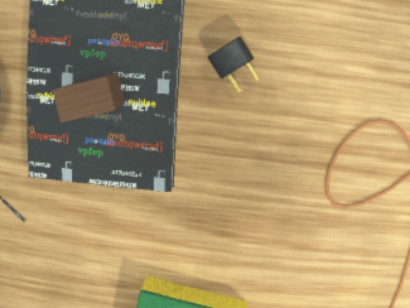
Q1. How far does the camera sit from the point at (116,237)?
1: 10.9 inches 2: 18.8 inches 3: 32.3 inches
A1. 2

Q2. How far does the camera sit from the point at (352,154)?
1: 26.4 inches 2: 11.1 inches 3: 17.1 inches 4: 40.7 inches
A2. 3

Q3. How far does the camera sit from the block at (88,97)?
1: 15.3 inches 2: 8.3 inches 3: 28.2 inches 4: 4.5 inches
A3. 1

Q4. How far does the camera sit from the plug at (232,61)?
1: 34.6 inches 2: 15.8 inches
A4. 2

Q5. How far does the camera sit from the book at (97,39)?
1: 16.1 inches 2: 24.9 inches
A5. 1

Q6. How far does the camera sit from the point at (290,120)?
1: 17.0 inches 2: 44.1 inches 3: 10.5 inches 4: 27.4 inches
A6. 1

Q7. Could you work out the distance between the block at (88,97) and the point at (352,154)?
1: 9.6 inches 2: 6.4 inches
A7. 1

